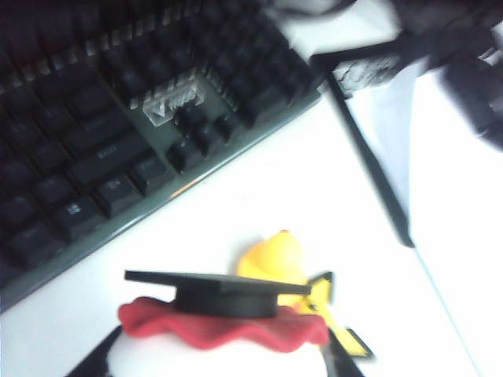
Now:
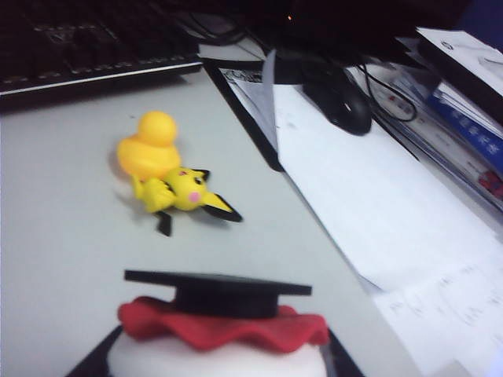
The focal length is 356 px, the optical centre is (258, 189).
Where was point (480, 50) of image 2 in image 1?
out of view
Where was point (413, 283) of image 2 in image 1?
out of view
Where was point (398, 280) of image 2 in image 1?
out of view
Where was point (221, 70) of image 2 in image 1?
[336, 74]
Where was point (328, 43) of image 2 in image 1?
out of view
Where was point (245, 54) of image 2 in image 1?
[365, 27]
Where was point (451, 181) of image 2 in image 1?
out of view
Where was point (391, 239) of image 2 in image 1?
out of view
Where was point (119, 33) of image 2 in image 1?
[226, 88]
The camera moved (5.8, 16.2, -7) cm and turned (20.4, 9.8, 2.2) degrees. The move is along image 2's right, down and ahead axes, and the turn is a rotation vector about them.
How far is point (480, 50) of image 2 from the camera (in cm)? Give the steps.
In image 1: out of view, so can't triangulate
Depth ≈ 53.3 cm
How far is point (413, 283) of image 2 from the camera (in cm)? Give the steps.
In image 1: out of view, so can't triangulate
Depth ≈ 30.0 cm
